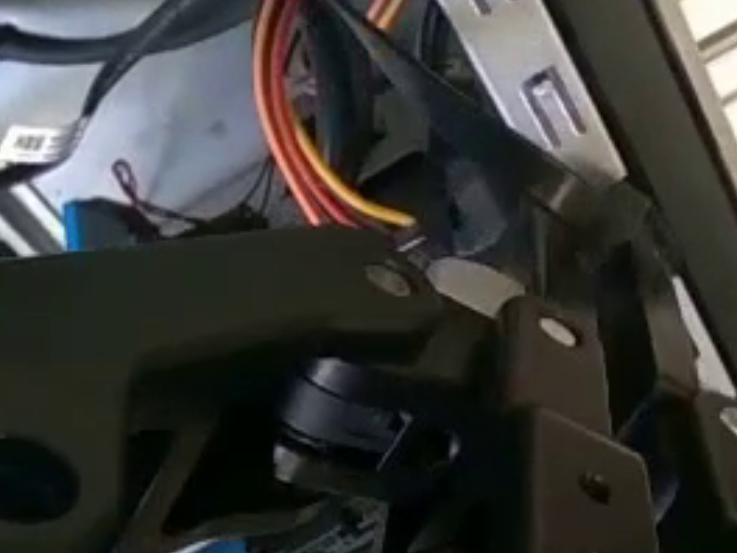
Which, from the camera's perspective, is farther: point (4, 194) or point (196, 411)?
point (4, 194)

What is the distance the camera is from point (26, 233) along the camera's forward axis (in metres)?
0.337

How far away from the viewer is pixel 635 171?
0.161m

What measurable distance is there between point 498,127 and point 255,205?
7.31 inches

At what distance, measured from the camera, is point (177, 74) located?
32.1 centimetres

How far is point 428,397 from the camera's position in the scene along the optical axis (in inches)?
4.35

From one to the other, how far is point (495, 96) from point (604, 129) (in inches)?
0.65

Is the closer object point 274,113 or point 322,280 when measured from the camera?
point 322,280

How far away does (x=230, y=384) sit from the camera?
0.321 feet

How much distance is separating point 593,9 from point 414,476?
0.071m

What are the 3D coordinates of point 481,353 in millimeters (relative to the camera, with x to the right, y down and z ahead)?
(12, 8, 116)

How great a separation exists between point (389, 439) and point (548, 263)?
0.135 ft

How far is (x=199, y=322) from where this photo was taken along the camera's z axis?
9.4cm

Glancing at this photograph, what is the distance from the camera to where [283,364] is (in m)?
0.102

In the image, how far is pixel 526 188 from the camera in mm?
154

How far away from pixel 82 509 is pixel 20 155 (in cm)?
22.0

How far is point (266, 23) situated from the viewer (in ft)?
0.596

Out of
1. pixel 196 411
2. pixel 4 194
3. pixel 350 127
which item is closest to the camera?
pixel 196 411

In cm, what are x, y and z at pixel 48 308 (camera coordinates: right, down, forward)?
(-2.4, 0.3, 8.8)

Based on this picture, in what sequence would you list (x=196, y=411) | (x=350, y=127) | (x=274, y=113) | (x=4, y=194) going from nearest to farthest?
(x=196, y=411) < (x=274, y=113) < (x=350, y=127) < (x=4, y=194)

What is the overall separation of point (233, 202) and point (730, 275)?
19.9 centimetres

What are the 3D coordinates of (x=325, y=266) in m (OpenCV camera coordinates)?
(-0.004, -0.001, 0.109)
